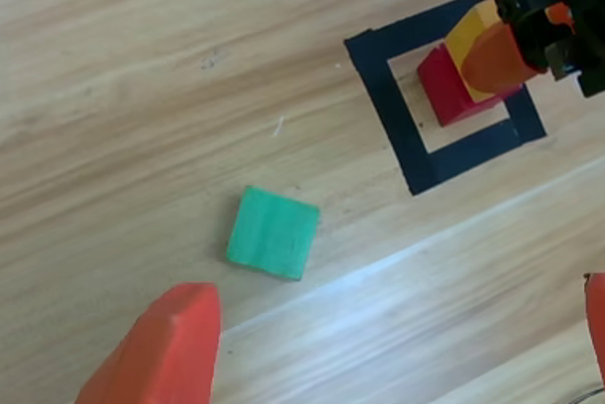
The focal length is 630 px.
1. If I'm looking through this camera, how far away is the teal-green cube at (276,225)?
13 inches
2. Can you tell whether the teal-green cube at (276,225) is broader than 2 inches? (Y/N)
N
